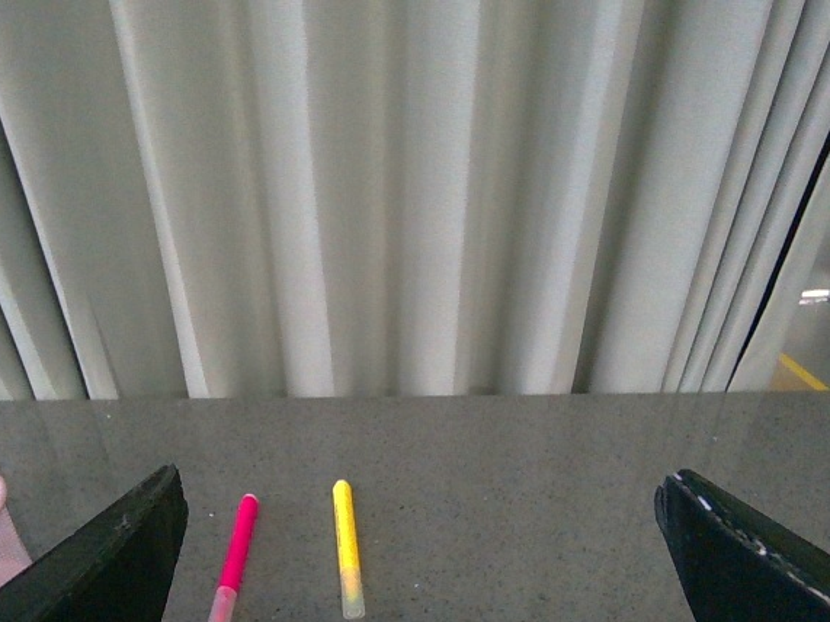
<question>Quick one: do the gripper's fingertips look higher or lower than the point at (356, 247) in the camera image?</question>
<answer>In the camera image, the gripper's fingertips appear lower than the point at (356, 247).</answer>
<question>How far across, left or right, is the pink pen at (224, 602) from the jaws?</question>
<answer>My estimate is 0.110 meters left.</answer>
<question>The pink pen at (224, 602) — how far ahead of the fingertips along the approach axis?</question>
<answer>Something like 0.193 meters.</answer>
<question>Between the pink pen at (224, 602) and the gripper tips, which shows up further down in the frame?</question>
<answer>The pink pen at (224, 602) is further down in the frame.</answer>
